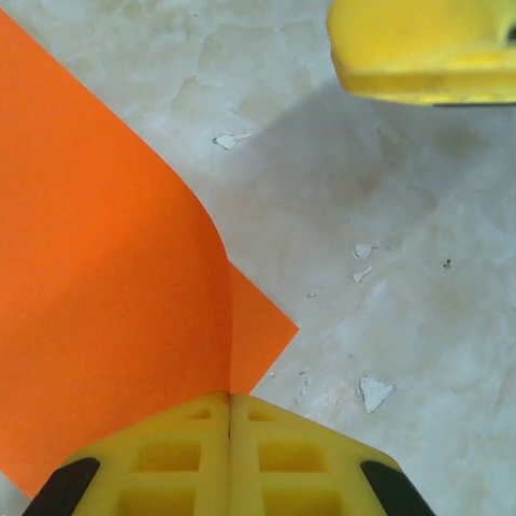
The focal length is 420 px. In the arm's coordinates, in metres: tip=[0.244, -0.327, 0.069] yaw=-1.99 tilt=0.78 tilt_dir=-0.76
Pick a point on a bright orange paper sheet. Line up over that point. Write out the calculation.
Bright orange paper sheet: pixel (65, 285)
Where the gripper would land: (179, 403)
Error right in the image ≈ -0.040 m
Error up in the image ≈ 0.037 m
Image right, in the arm's axes = (cos(yaw), sin(yaw)) = (cos(-1.99), sin(-1.99)) = (-0.407, -0.913)
Image up, in the arm's axes = (-sin(yaw), cos(yaw)) = (0.913, -0.407)
Move = error right × image right + error up × image up = -0.040 × (-0.407, -0.913) + 0.037 × (0.913, -0.407) = (0.050, 0.021) m
New position = tip + move = (0.244, -0.327) + (0.050, 0.021) = (0.294, -0.306) m
Length of the move = √(0.050² + 0.021²) = 0.054 m
Lined up before moving (within 0.02 m)? 0.054 ≥ 0.02, so no
